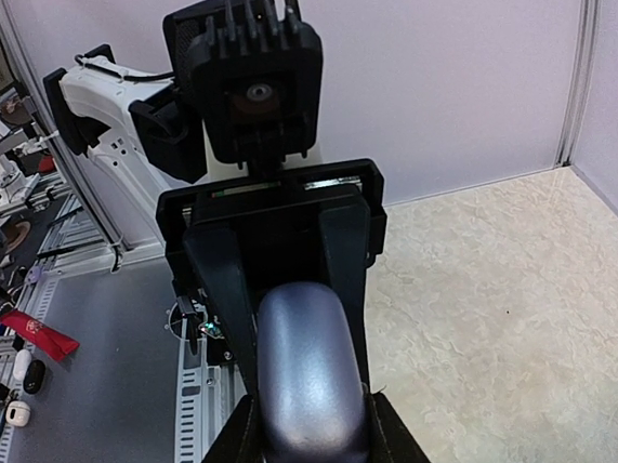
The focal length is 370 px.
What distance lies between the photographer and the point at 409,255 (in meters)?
0.591

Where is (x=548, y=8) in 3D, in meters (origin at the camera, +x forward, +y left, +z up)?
(0.496, -0.445, 0.410)

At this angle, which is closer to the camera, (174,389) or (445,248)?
(174,389)

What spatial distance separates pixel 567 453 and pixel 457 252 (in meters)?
0.360

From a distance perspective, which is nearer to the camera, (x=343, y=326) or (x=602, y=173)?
(x=343, y=326)

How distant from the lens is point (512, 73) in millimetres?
582

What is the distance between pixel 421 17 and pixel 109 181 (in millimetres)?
614

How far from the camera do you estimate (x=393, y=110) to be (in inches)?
23.98

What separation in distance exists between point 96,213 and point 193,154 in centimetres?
52.1

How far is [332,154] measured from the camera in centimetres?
64.9

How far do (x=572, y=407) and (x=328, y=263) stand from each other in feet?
1.476

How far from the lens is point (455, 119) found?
2.086ft

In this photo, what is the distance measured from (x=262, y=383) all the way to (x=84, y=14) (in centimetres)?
58.8

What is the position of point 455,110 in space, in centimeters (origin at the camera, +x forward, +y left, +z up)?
(62.4, -27.2, 22.2)

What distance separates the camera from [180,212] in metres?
0.155

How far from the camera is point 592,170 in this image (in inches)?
25.40

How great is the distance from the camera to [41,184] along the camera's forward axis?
1.014m

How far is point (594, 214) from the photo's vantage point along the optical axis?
570 millimetres

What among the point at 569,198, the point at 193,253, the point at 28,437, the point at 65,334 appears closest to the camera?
the point at 193,253

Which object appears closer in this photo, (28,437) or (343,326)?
(343,326)

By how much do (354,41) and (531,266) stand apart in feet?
1.500

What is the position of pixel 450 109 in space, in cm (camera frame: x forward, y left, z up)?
(62.1, -26.1, 22.3)

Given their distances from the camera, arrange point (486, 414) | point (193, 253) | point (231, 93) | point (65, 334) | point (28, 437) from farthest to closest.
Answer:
1. point (65, 334)
2. point (28, 437)
3. point (486, 414)
4. point (193, 253)
5. point (231, 93)
